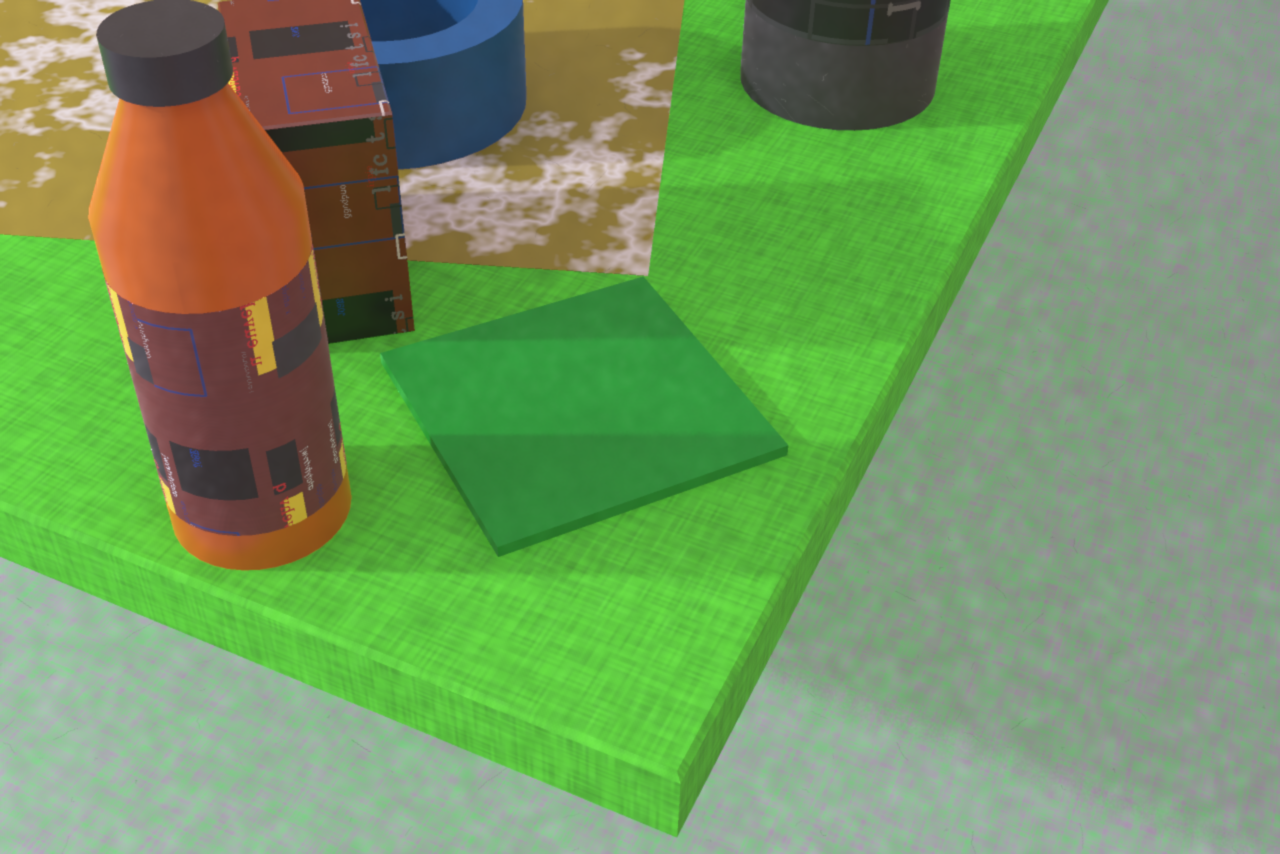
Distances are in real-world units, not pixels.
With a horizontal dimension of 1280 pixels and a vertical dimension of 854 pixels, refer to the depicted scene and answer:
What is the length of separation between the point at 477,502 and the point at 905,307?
0.18 metres

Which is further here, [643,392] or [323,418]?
[643,392]

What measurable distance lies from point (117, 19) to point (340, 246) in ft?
0.48

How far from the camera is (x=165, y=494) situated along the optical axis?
443mm

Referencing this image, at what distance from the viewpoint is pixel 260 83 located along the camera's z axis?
48.6 centimetres

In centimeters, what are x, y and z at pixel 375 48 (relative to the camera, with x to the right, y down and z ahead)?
(-10.4, -14.9, 59.0)

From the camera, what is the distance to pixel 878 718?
45.67 inches

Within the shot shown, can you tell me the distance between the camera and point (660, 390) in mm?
506

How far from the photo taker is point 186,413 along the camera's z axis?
407 mm

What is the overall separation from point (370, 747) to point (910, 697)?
0.42 metres

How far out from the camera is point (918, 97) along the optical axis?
2.122 feet

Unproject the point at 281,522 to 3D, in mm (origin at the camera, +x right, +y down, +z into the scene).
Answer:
(-105, 28, 438)

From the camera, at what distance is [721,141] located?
2.082ft

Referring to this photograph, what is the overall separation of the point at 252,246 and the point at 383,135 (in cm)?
11.3

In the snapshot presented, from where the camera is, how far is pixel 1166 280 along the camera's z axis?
159.6 cm

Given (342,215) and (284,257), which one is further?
(342,215)

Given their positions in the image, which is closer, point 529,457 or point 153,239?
point 153,239
